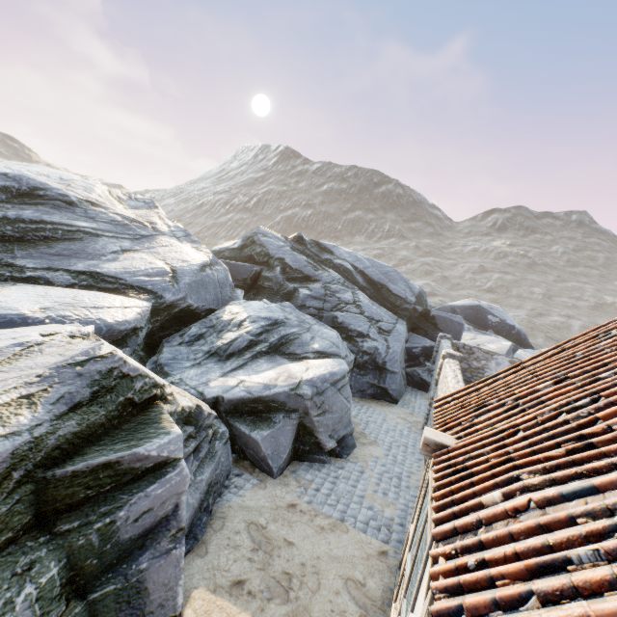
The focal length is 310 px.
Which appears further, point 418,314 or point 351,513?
point 418,314

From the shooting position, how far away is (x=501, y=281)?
62.5 metres

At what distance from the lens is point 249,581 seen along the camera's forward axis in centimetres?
496

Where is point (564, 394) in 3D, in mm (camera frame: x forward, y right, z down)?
(3916, 3249, 1095)

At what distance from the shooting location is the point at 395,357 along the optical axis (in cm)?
1439

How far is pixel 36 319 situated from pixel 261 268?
1231 centimetres

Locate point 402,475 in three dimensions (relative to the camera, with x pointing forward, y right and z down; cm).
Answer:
(871, 265, 472)

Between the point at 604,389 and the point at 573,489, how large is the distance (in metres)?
1.75

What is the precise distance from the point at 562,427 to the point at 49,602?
5233mm

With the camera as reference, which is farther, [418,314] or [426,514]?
[418,314]

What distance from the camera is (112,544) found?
3383mm

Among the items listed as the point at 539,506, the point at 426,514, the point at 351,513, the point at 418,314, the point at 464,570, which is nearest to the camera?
the point at 464,570

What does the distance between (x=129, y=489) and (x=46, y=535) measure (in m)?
0.75

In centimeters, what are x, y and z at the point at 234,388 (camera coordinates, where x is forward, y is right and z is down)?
(813, -194, 212)

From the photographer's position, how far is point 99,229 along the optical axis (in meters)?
11.3

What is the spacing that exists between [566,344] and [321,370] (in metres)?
5.89

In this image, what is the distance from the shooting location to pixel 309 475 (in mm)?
7867

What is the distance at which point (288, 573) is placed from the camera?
5238 millimetres

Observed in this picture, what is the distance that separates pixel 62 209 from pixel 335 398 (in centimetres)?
1153

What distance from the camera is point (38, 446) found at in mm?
3027

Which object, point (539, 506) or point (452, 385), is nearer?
point (539, 506)

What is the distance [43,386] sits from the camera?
3404mm

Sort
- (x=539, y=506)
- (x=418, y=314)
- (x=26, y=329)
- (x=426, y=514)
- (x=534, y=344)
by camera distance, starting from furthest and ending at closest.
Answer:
(x=534, y=344) → (x=418, y=314) → (x=26, y=329) → (x=426, y=514) → (x=539, y=506)
